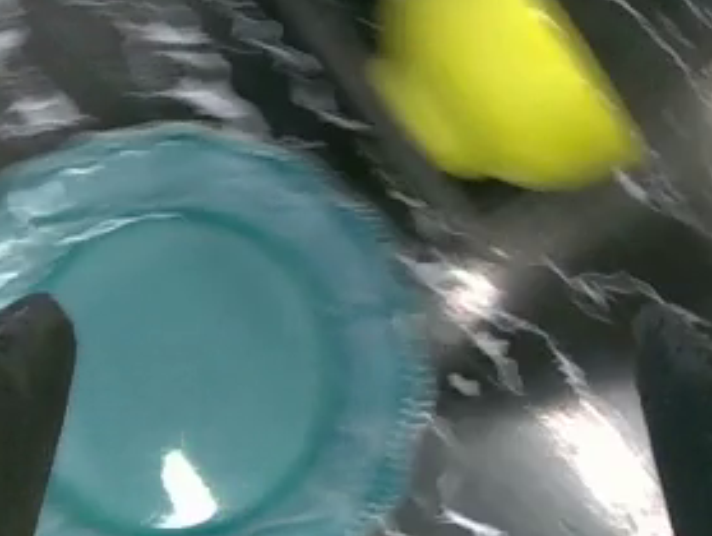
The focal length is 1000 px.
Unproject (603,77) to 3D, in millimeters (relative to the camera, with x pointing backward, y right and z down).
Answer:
(-459, 116, -89)

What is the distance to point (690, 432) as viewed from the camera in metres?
0.13

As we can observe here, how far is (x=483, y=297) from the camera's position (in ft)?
1.47

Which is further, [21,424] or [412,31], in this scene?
[412,31]

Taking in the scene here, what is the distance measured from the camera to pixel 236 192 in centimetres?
42.3

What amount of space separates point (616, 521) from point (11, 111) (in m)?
0.32

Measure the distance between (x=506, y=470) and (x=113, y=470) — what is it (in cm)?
16.8

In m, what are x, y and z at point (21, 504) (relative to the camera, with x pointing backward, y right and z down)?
(-0.131, -0.043, 0.030)

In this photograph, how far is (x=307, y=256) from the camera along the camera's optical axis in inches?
16.86

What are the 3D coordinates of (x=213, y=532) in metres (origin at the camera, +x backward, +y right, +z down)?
(-0.418, -0.058, 0.108)

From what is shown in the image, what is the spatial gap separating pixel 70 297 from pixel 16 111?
0.09m

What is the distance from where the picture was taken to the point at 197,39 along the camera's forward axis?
44.3 cm

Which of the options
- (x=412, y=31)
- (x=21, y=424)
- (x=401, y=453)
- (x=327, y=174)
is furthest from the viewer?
(x=327, y=174)

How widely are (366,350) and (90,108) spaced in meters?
0.16

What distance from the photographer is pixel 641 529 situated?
0.45 metres

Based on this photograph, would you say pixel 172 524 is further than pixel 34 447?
Yes

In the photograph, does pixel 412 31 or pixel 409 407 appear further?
pixel 409 407

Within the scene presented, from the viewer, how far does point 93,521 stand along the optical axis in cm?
41.2

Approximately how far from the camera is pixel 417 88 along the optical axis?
356mm

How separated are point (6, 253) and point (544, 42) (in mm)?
233

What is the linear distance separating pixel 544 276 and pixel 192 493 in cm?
17.9

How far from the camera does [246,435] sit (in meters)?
0.42

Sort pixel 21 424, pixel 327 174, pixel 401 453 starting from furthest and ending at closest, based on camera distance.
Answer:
pixel 327 174 → pixel 401 453 → pixel 21 424
